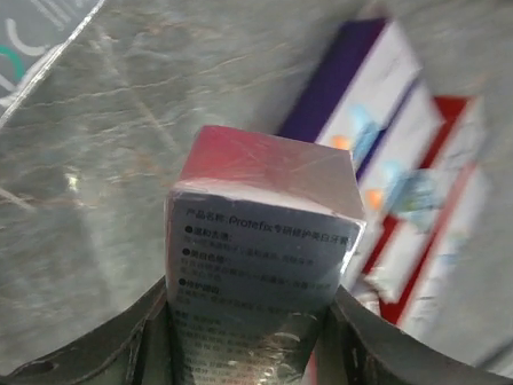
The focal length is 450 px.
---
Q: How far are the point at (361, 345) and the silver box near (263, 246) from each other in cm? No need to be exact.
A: Approx. 3 centimeters
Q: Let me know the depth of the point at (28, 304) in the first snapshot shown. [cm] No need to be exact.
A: Approx. 22 centimeters
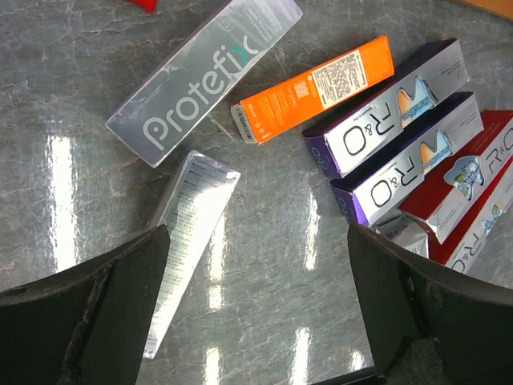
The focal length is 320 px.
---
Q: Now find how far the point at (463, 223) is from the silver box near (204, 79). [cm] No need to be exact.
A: Approx. 35 centimeters
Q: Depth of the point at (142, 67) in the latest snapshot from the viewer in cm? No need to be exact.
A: Approx. 24 centimeters
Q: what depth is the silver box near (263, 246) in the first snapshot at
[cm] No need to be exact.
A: Approx. 10 centimeters
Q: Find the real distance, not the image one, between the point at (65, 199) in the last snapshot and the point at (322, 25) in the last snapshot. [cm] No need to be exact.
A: Approx. 27 centimeters
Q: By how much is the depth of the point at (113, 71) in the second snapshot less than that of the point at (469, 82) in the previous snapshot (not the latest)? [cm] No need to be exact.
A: 23 centimeters
